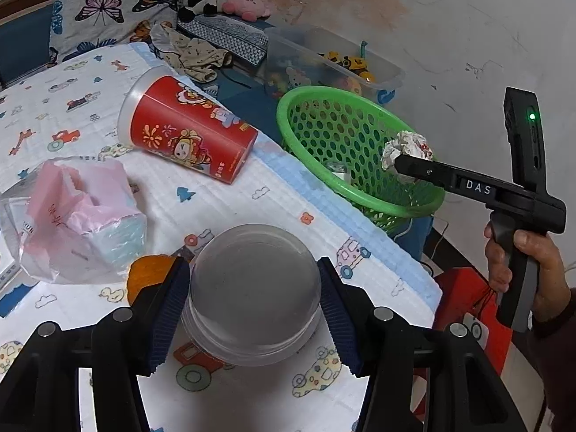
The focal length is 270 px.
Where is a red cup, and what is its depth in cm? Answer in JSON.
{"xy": [190, 128], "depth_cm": 22.1}
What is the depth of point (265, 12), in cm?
103.5
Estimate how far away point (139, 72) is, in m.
0.389
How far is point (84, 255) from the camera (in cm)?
16.6
